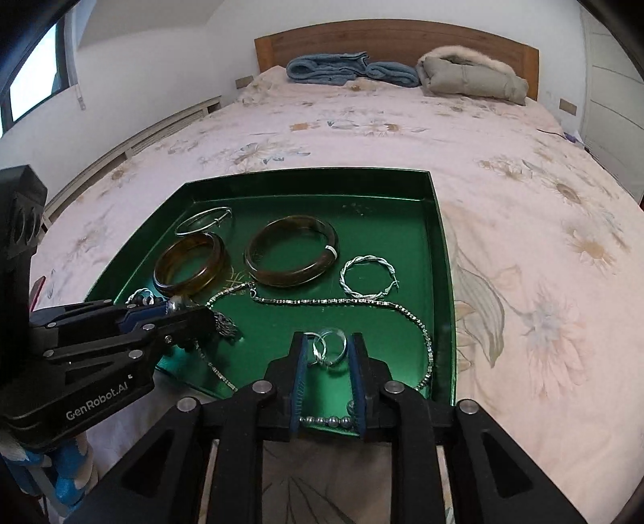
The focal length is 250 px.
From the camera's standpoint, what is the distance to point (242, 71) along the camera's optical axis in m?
1.321

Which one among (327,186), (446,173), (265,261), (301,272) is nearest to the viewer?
(301,272)

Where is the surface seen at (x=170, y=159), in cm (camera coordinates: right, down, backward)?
(-44.3, -32.3, -54.1)

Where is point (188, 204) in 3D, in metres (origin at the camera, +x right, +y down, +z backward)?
(-0.185, -0.093, -0.285)

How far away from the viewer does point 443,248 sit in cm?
13.9

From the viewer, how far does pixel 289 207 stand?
244mm

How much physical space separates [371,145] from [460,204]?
0.669 feet

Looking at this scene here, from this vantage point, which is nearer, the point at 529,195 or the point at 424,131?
the point at 529,195

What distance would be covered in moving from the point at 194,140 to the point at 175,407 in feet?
2.805

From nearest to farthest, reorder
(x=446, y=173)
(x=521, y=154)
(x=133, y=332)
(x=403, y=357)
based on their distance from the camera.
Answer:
(x=133, y=332) → (x=403, y=357) → (x=446, y=173) → (x=521, y=154)

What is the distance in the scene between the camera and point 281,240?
0.208 m

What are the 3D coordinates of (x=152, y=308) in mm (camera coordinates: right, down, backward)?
(-112, 22, -130)

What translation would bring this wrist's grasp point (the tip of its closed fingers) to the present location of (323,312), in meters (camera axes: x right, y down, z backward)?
(-0.004, -0.013, -0.027)

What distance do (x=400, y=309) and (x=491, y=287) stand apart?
0.074m

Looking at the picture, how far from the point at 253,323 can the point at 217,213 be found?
0.546 feet

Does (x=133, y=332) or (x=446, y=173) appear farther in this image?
(x=446, y=173)

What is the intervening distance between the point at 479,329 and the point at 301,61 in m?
1.383

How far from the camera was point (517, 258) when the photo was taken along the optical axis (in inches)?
6.49

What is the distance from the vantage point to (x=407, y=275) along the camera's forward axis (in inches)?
6.59

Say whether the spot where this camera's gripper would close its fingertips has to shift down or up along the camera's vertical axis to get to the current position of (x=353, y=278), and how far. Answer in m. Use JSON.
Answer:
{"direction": "up", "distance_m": 0.034}

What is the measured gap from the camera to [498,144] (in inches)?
14.53

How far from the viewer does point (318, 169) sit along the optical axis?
0.232 meters

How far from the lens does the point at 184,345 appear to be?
0.143 m

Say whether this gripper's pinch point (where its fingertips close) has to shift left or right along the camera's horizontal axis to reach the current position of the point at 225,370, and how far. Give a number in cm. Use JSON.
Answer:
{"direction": "left", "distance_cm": 6.4}

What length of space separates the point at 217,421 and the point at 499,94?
1288mm

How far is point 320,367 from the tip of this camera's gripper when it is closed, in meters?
0.016
